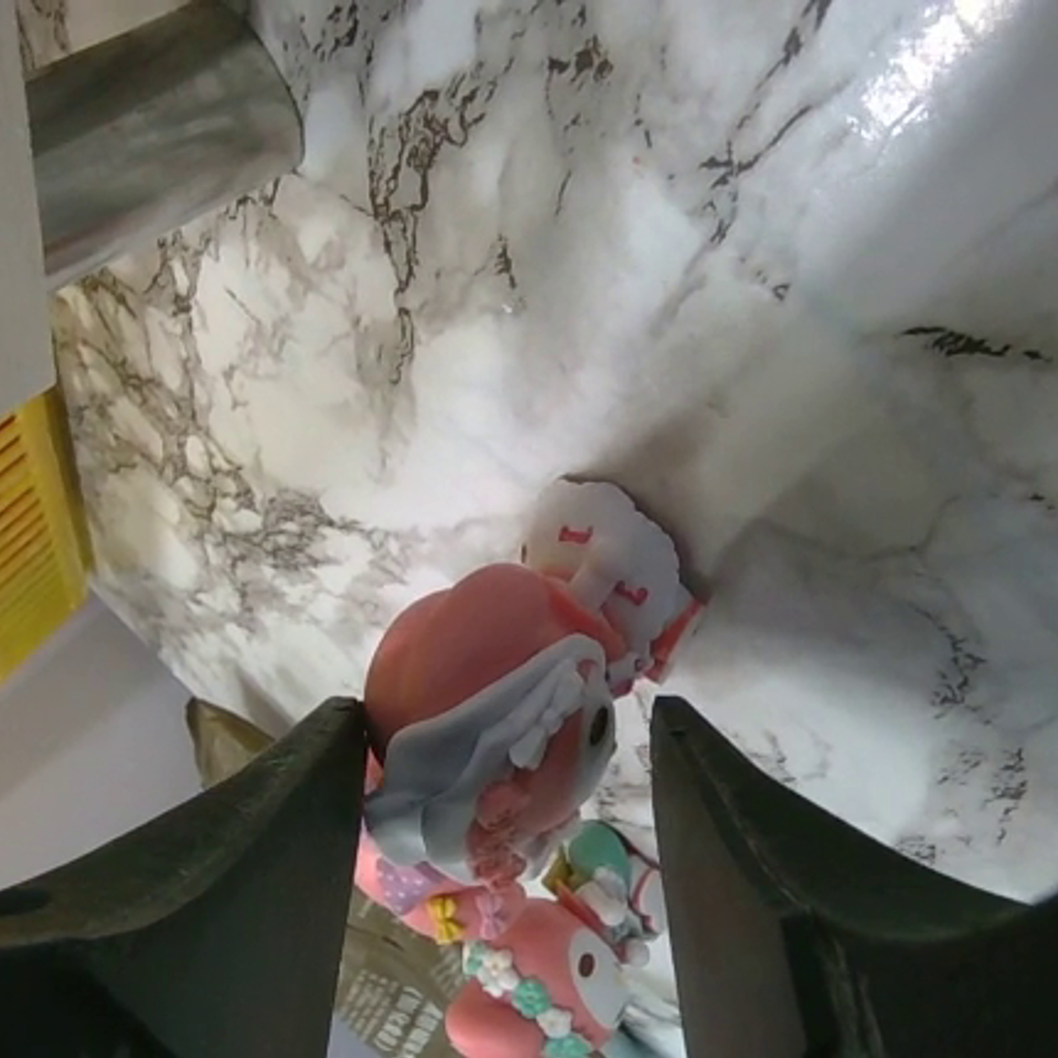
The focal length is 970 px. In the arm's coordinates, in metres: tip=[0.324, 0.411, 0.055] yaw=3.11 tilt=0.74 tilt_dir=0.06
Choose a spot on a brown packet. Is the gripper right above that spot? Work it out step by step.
Brown packet: at (402, 978)
Going straight down, the gripper lands at: (508, 723)
Error right in the image ≈ -0.092 m
Error up in the image ≈ -0.368 m
Image right, in the arm's axes = (cos(yaw), sin(yaw)) = (cos(3.11), sin(3.11)) = (-1.000, 0.032)
Image up, in the arm's axes = (-sin(yaw), cos(yaw)) = (-0.032, -1.000)
Move = error right · image right + error up · image up = -0.092 · (-1.000, 0.032) + (-0.368) · (-0.032, -1.000) = (0.104, 0.365) m
New position = tip + move = (0.324, 0.411) + (0.104, 0.365) = (0.428, 0.776) m
Distance to move = √(0.104² + 0.365²) = 0.380 m
Lined up (within 0.02 m)? 0.380 ≥ 0.02, so no
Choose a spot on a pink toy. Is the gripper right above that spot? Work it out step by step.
Pink toy: at (544, 997)
Going straight down, the gripper lands at: (508, 723)
Error right in the image ≈ 0.012 m
Error up in the image ≈ -0.109 m
Image right, in the arm's axes = (cos(yaw), sin(yaw)) = (cos(3.11), sin(3.11)) = (-1.000, 0.032)
Image up, in the arm's axes = (-sin(yaw), cos(yaw)) = (-0.032, -1.000)
Move = error right · image right + error up · image up = 0.012 · (-1.000, 0.032) + (-0.109) · (-0.032, -1.000) = (-0.009, 0.109) m
New position = tip + move = (0.324, 0.411) + (-0.009, 0.109) = (0.315, 0.520) m
Distance to move = √((-0.009)² + 0.109²) = 0.109 m
Lined up (within 0.02 m)? 0.109 ≥ 0.02, so no
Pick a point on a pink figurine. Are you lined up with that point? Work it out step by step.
Pink figurine: at (500, 670)
Going straight down, the gripper lands at: (508, 723)
Error right in the image ≈ 0.002 m
Error up in the image ≈ 0.022 m
Image right, in the arm's axes = (cos(yaw), sin(yaw)) = (cos(3.11), sin(3.11)) = (-1.000, 0.032)
Image up, in the arm's axes = (-sin(yaw), cos(yaw)) = (-0.032, -1.000)
Move = error right · image right + error up · image up = 0.002 · (-1.000, 0.032) + 0.022 · (-0.032, -1.000) = (-0.003, -0.022) m
New position = tip + move = (0.324, 0.411) + (-0.003, -0.022) = (0.321, 0.389) m
Distance to move = √((-0.003)² + (-0.022)²) = 0.022 m
Lined up (within 0.02 m)? 0.022 ≥ 0.02, so no
